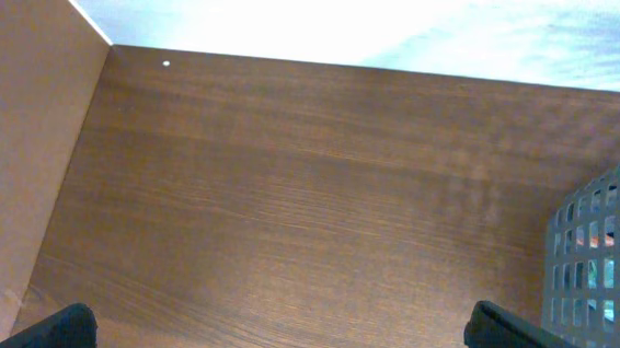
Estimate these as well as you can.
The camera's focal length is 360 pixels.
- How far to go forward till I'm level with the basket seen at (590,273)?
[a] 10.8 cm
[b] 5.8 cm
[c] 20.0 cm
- c
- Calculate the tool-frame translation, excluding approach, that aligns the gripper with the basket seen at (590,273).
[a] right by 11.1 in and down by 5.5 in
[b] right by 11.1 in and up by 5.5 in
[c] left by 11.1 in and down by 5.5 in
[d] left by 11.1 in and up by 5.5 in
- a
